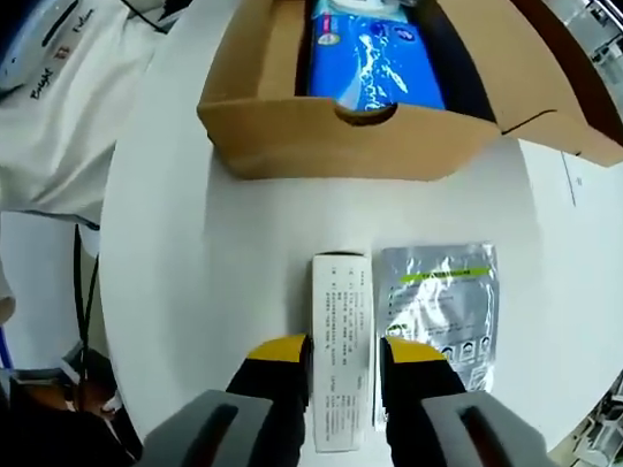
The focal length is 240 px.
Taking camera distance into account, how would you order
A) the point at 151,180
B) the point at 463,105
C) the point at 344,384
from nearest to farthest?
the point at 344,384, the point at 463,105, the point at 151,180

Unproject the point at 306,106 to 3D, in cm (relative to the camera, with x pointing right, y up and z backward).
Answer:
(-0.3, 5.6, -9.6)

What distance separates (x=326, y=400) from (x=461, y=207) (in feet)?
0.597

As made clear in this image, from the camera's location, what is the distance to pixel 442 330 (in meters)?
0.162

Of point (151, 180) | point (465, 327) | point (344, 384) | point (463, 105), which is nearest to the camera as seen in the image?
point (344, 384)

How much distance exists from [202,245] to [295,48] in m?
0.213

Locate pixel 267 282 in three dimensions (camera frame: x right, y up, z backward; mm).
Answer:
(-33, -36, -176)

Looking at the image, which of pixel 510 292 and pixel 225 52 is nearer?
pixel 225 52

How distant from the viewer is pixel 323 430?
8.7 cm

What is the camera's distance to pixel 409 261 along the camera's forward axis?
0.564 ft

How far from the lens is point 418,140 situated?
11.8cm

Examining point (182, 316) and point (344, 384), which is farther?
point (182, 316)

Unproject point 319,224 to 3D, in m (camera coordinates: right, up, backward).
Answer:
(0.006, 0.006, -0.181)

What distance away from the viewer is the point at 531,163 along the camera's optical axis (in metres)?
0.187

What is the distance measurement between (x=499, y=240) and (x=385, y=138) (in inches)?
6.21

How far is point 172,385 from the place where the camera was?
0.164 meters

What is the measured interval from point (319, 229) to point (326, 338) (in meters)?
0.092

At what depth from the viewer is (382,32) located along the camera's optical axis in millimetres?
136

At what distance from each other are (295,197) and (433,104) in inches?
4.75

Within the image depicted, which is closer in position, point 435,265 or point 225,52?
point 225,52

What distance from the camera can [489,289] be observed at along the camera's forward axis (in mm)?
168

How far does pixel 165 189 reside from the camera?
7.41 inches

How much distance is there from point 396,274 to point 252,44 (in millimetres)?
221
